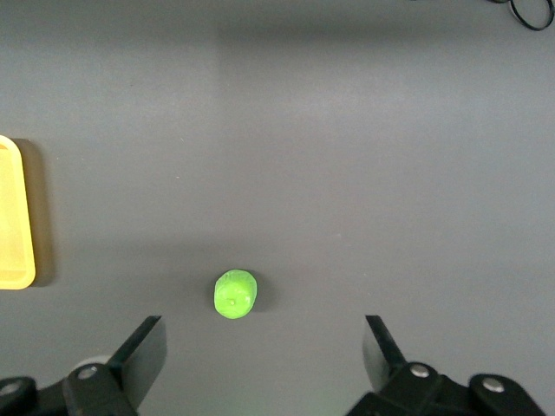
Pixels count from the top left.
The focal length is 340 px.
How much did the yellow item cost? I can't tell from the photo.
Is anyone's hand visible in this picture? No, none is visible.
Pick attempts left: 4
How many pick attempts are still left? 4 attempts
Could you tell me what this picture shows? A small bright green object sits on a plain grey surface between two dark gripper fingers, with part of a yellow item at the left edge and a bit of black cable at the top right.
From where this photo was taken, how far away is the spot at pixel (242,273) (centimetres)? 58.5
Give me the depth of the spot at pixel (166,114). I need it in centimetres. 54.9
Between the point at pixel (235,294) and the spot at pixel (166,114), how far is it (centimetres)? 31.5
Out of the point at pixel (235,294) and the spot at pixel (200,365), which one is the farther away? spot at pixel (200,365)
